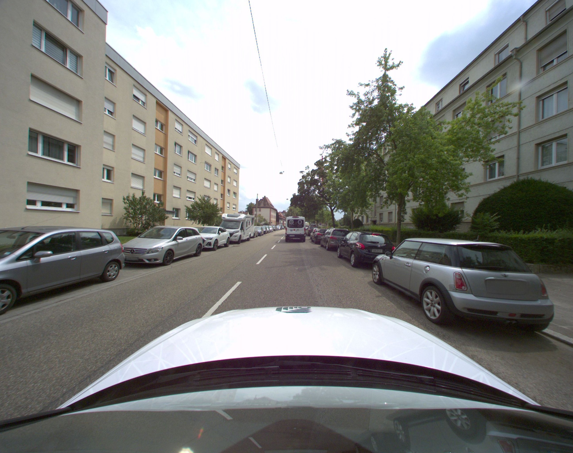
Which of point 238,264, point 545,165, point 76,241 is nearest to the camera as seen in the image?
point 76,241

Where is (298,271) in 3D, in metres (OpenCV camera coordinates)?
(0.26, 1.54, 7.22)

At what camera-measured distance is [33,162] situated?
36.7ft

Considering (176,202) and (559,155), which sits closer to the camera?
(559,155)

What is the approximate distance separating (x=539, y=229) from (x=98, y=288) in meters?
15.3

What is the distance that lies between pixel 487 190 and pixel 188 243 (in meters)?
22.1

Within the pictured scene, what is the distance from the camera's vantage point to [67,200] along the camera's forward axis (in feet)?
42.6

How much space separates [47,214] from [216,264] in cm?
1098

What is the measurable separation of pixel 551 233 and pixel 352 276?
7.46m

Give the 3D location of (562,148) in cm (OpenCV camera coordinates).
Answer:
(1639, -457, 1291)

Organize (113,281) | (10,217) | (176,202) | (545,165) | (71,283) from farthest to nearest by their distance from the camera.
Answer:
1. (176,202)
2. (545,165)
3. (10,217)
4. (113,281)
5. (71,283)

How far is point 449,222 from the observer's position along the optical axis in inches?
628

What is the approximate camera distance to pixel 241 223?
19.6 m

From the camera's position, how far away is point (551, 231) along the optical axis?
24.8 feet

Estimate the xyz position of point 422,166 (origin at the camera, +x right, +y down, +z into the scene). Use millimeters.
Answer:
(6731, -2946, 10960)

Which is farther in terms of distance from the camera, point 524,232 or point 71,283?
point 524,232

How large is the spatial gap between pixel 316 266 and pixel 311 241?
13.7 metres

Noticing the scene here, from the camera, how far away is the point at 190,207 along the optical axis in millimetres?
31033

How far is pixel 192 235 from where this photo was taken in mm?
10811

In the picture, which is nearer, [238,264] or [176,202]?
[238,264]

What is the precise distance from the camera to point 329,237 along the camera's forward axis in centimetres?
1442

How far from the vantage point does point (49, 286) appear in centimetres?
456

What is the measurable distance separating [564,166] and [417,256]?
51.6 feet
